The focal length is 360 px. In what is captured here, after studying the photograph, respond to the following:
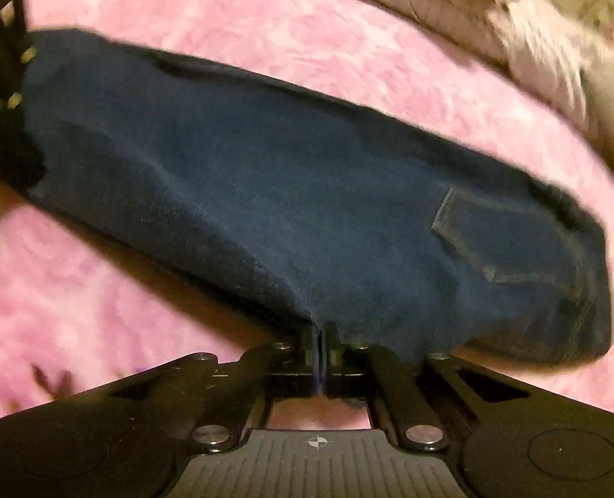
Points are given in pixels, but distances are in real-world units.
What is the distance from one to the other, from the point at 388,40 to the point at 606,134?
49.4 cm

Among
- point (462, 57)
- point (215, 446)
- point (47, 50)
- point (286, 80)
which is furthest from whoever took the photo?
point (462, 57)

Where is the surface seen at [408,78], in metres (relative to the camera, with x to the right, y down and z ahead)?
(0.128, -0.215, 0.404)

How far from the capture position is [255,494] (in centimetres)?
4.2

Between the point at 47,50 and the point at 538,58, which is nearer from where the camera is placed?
the point at 47,50

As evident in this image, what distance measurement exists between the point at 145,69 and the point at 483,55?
56.9cm

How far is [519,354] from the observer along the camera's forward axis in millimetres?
225

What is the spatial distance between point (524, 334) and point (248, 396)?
237mm

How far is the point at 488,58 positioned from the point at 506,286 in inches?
20.10

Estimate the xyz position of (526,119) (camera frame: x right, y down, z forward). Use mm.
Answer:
(362, -212, 482)

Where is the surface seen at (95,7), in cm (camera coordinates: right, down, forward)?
(-24.9, -28.1, 29.2)

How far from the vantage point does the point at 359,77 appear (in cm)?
36.7

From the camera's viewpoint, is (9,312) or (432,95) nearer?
(9,312)

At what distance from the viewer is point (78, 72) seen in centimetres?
20.6

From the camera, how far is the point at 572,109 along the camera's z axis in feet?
1.717

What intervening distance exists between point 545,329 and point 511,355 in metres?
0.048

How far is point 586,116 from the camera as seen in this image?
20.38 inches

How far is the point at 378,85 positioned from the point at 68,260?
351 mm

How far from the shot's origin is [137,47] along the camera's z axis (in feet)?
0.877

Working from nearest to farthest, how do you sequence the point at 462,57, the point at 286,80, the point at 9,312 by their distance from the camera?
the point at 9,312 → the point at 286,80 → the point at 462,57

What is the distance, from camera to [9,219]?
169 millimetres

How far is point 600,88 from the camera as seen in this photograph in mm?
463

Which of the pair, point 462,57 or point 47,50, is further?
point 462,57
